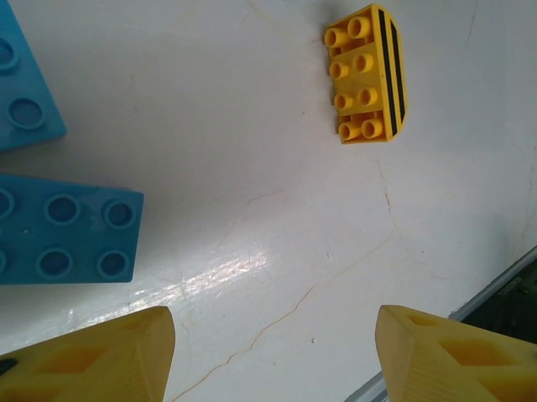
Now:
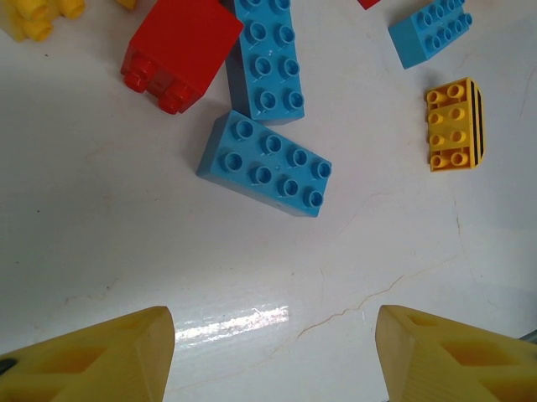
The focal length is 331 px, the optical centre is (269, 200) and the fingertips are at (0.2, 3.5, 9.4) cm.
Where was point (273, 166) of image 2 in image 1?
[15, 232]
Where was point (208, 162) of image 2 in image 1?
out of view
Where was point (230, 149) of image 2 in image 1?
out of view
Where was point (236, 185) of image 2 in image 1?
out of view
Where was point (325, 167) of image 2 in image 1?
[123, 209]
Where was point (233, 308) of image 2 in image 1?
out of view
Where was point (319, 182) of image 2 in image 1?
[113, 237]
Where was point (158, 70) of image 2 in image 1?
out of view
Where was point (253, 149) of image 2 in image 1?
out of view
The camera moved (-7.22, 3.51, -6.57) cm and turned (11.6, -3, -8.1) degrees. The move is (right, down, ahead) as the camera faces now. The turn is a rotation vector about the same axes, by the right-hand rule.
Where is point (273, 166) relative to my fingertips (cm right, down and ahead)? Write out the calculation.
In image 1: (15, 232)
Lens distortion: small
Without the rotation = (15, 232) rotated by (-11.6, 3, 8.1) degrees = (28, 264)
Shift in x = 28 - 273 = -245 px
Pixels from centre = 28 - 269 = -241 px
Depth = (focal length * move right - pixels from centre * move ahead) / shift = (331 * (-7.22) - (-241) * (-6.57)) / (-245) = (-2389.82 - 1583.37) / (-245) = -3973.19 / (-245) = 16.2 cm
Right of the camera = (x - centre x) * depth / focal length = (273 - 269) * 16.2 / 331 = 0.2 cm
Down from the camera = (y - centre y) * depth / focal length = (166 - 200) * 16.2 / 331 = -1.7 cm
From the fingertips = (right, down, depth) - fingertips = (0.2, -1.7, 16.2) - (0.2, 3.5, 9.4) = (0.0, -5.2, 6.8) cm
Between the fingers? no
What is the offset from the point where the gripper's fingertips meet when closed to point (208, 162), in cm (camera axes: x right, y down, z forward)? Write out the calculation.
In image 1: out of view, so can't triangulate
Depth by eye ≈ 15.0 cm
Right of the camera = (x - centre x) * depth / focal length = (208 - 269) * 15.0 / 331 = -2.8 cm
Down from the camera = (y - centre y) * depth / focal length = (162 - 200) * 15.0 / 331 = -1.7 cm
From the fingertips = (right, down, depth) - fingertips = (-2.8, -1.7, 15.0) - (0.2, 3.5, 9.4) = (-3.0, -5.2, 5.6) cm
Between the fingers? no
